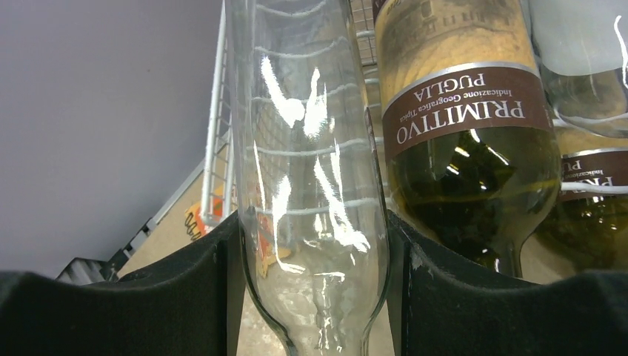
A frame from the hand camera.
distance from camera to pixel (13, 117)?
25.2cm.
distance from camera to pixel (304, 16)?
13.3cm.
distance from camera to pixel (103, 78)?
28.4cm.
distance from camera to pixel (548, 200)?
12.9cm.
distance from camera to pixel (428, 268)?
8.6cm.
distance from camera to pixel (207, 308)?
9.0cm.
